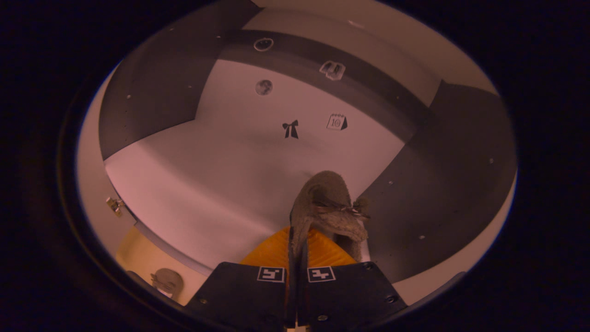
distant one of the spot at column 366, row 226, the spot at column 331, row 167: the spot at column 331, row 167
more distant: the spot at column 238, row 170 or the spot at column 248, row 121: the spot at column 248, row 121
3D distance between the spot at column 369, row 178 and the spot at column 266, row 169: 24 centimetres
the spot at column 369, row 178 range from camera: 33 centimetres
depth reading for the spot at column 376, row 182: 31 centimetres
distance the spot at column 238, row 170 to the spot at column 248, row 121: 13 centimetres
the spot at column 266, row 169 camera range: 31 centimetres
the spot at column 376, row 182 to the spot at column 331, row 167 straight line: 12 centimetres
